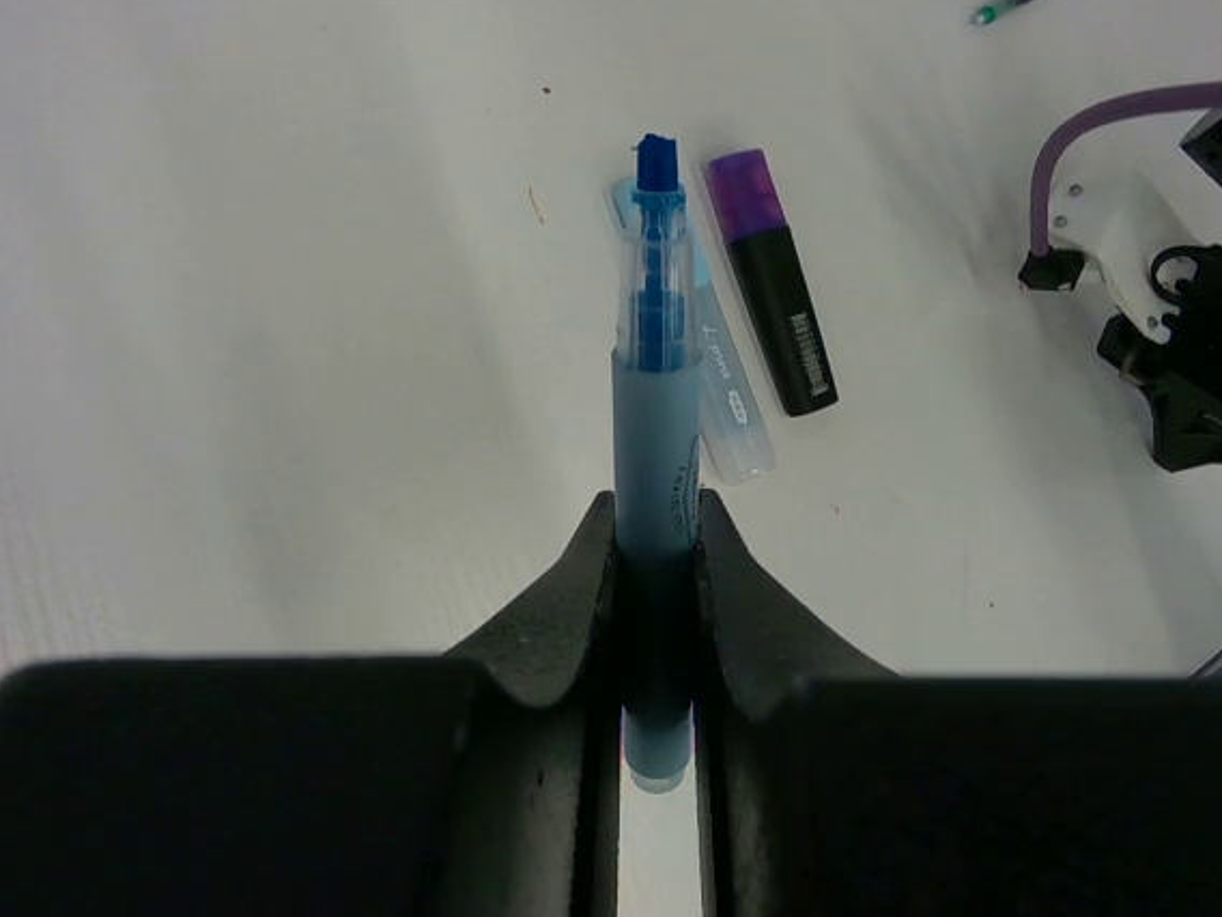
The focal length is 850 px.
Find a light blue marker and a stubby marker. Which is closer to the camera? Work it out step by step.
Light blue marker: at (659, 532), depth ≈ 11.3 cm
Stubby marker: at (773, 280), depth ≈ 32.6 cm
Depths: 11.3 < 32.6
Closer: light blue marker
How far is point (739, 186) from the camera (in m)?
0.325
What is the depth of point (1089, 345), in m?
0.445
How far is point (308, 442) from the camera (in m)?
0.247
